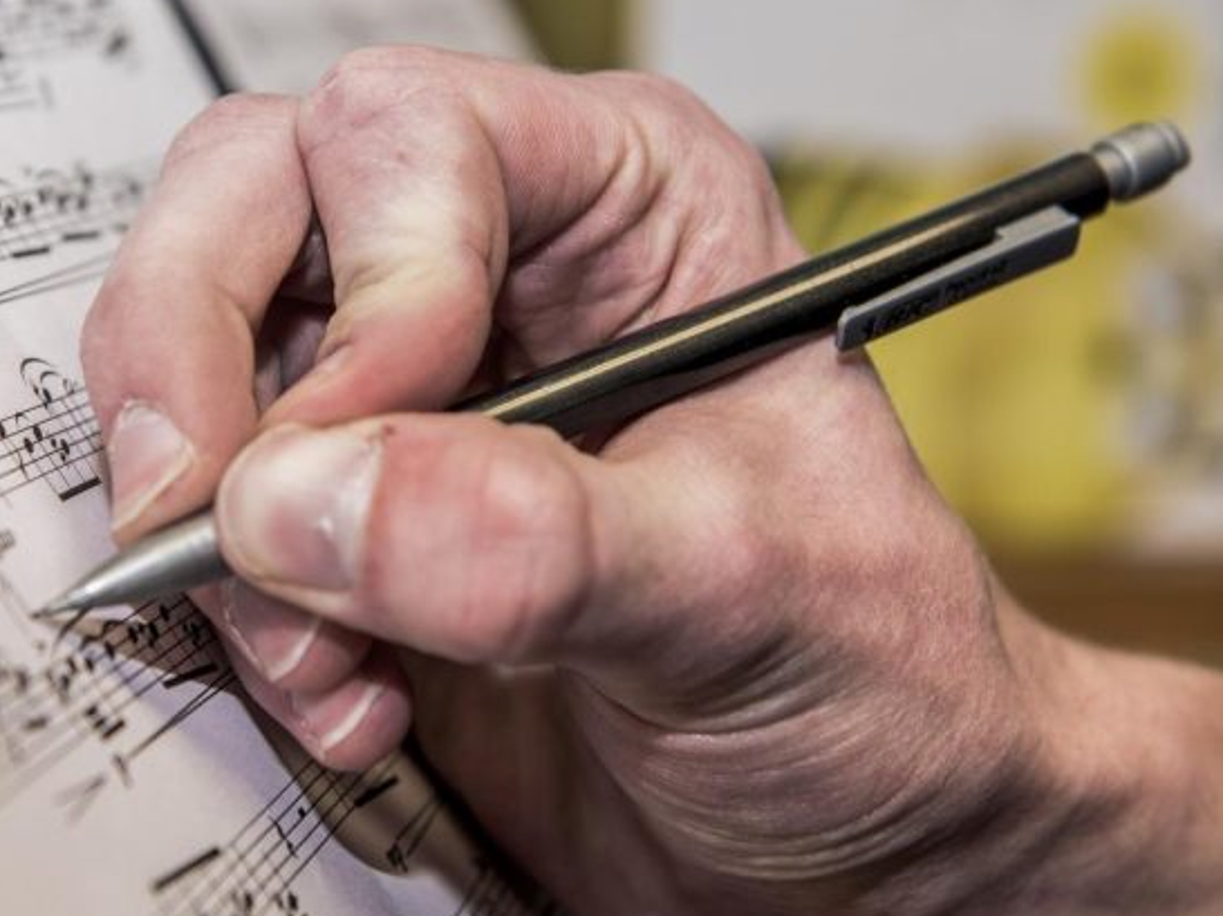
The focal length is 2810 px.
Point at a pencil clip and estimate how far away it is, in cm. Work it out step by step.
Pixel: (964, 276)
Edges: (836, 339), (1080, 220)
Size in pixels = √((1080 − 836)² + (339 − 220)²) = 271 px
True size ≈ 3.0 cm
Distance from the camera = focal length × true size / size in pixels = 2810 × 3.0 / 271 = 31.1 cm
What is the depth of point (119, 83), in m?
0.326
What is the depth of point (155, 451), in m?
0.263
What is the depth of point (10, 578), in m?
0.260
